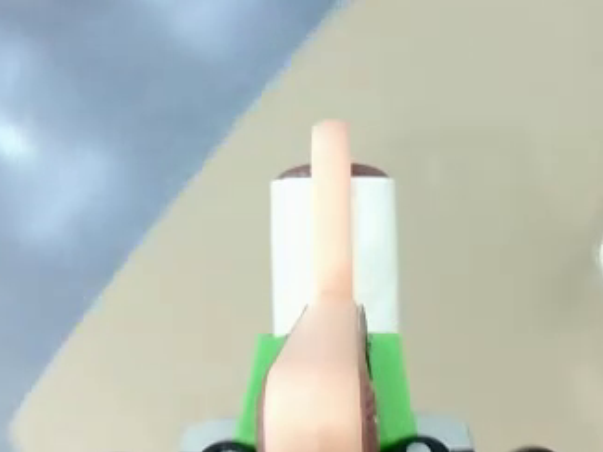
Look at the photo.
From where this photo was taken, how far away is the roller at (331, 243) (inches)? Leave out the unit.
6.5
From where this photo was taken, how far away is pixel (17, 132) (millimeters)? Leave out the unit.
2222
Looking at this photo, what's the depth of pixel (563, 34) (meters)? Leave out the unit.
0.502
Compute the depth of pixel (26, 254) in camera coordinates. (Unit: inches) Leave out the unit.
79.8
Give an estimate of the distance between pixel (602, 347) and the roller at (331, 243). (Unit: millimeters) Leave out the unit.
340
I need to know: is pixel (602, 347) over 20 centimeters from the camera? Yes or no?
Yes.
